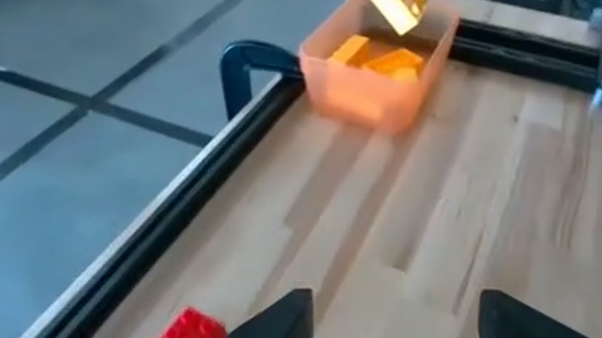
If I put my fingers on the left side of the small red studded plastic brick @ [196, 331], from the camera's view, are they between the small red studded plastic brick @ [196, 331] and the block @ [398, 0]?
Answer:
no
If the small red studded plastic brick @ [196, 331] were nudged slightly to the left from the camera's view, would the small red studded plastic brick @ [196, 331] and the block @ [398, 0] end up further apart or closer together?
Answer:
further apart
